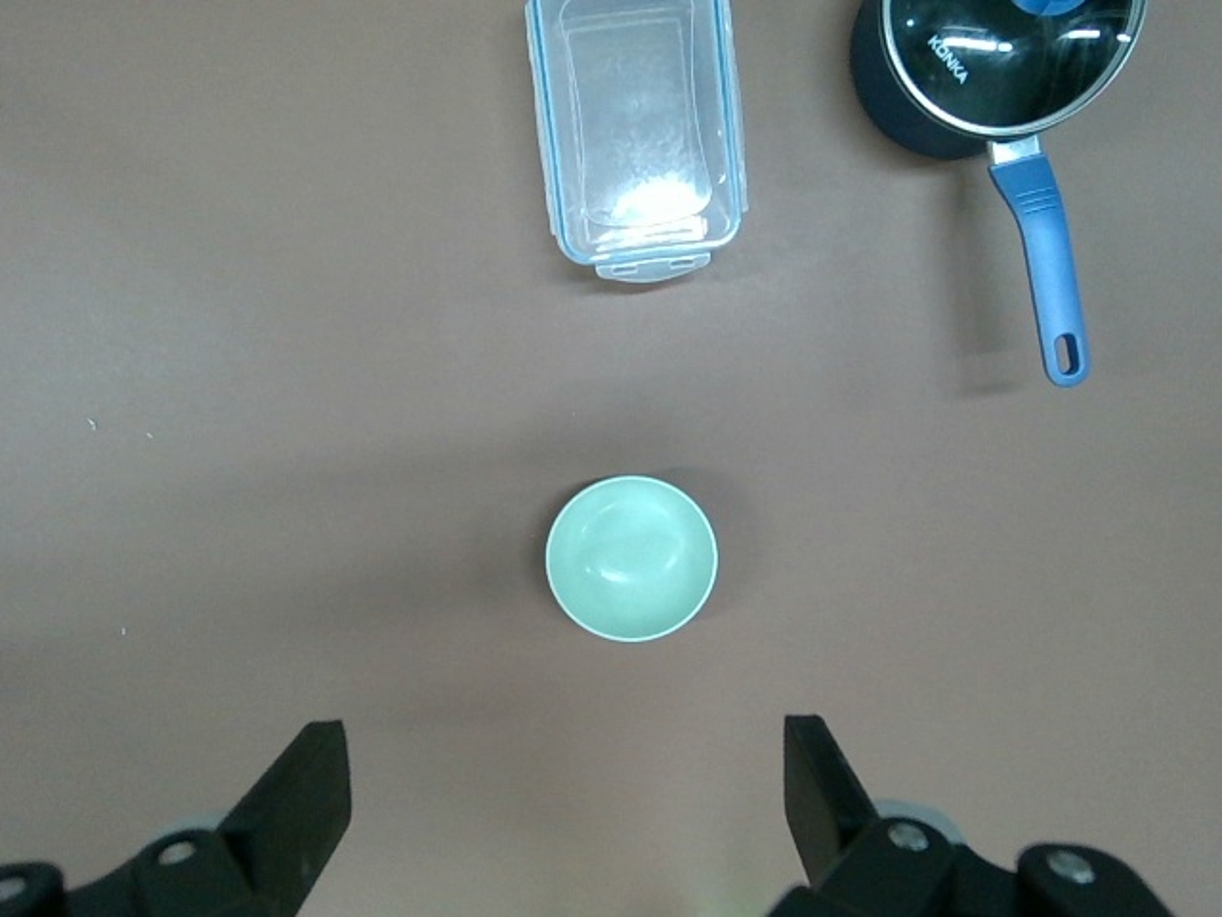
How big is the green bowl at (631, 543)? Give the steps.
True span ≈ 13.7 cm
Edges: (547, 558), (716, 558)
Span in the image = 716 - 547 = 169 px
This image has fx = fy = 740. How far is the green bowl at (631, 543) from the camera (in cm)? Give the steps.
Distance = focal length * true span / span in the image = 740 * 13.7 / 169 = 60.0 cm
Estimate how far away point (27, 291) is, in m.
0.60
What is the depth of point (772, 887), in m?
0.67
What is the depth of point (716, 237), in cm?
52.7
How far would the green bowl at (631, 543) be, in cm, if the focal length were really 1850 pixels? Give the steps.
Distance = focal length * true span / span in the image = 1850 * 13.7 / 169 = 150.0 cm
